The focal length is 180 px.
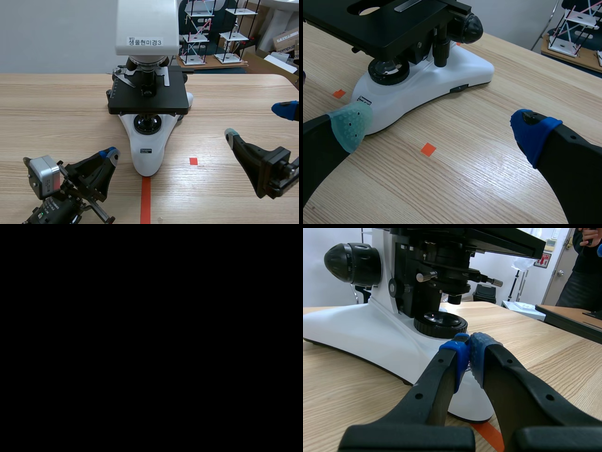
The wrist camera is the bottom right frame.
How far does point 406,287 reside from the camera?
218 millimetres

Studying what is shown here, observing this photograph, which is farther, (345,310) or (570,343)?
(570,343)

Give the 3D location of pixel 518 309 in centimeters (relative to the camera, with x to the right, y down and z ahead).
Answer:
(48.8, -25.9, 139.8)

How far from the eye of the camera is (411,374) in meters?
0.20

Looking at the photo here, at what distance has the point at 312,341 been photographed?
10.17 inches

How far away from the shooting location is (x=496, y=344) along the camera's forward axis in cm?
12.3

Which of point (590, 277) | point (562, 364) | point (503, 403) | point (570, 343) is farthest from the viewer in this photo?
point (590, 277)

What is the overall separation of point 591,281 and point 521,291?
52.38 inches

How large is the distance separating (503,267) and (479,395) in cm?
240.4

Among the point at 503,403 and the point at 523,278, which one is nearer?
the point at 503,403

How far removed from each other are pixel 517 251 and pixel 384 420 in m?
0.17

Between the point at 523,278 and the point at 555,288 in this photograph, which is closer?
the point at 523,278

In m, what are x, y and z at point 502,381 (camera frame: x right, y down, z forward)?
(0.027, 0.021, 0.102)

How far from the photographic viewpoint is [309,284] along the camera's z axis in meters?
1.08

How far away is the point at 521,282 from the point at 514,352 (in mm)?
2232

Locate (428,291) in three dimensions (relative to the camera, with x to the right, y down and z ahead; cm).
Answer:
(-3.1, -6.5, 22.9)

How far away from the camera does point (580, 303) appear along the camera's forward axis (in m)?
1.16

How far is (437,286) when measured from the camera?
0.667ft

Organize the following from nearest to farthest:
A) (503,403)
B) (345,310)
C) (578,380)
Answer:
(503,403)
(345,310)
(578,380)

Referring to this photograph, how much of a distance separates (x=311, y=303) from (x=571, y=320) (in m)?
1.42

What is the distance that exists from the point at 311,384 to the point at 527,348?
15.14 inches

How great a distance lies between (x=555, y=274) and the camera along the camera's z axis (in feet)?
8.34

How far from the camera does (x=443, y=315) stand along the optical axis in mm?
224
